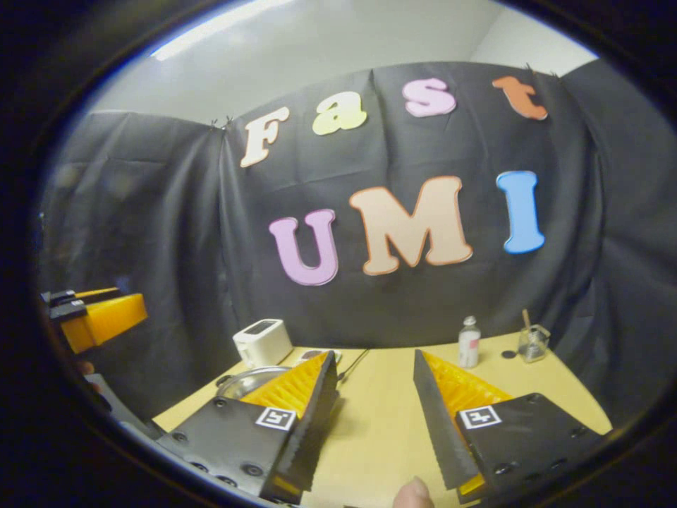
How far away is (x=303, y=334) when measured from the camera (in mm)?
866

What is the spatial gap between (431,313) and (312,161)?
0.76 metres

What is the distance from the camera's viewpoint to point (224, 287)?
919 millimetres

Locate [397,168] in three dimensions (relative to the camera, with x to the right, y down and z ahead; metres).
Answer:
(0.187, -0.327, 0.687)

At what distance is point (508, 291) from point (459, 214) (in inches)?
13.85

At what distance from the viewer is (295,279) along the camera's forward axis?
842 mm

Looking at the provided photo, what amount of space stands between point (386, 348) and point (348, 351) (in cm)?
14.4

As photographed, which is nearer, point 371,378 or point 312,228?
point 371,378

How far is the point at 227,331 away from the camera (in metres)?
0.83

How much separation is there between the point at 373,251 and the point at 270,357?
0.55 metres

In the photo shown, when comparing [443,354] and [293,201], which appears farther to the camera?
[293,201]

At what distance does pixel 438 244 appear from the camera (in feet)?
2.17

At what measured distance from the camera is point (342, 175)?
0.76 metres

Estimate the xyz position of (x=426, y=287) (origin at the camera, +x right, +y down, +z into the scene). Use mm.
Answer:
(286, 125, 691)

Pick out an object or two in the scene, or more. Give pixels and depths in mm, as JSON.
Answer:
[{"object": "table", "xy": [382, 423], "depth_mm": 378}]

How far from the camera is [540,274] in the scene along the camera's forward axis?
0.55 m

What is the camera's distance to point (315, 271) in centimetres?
81.2
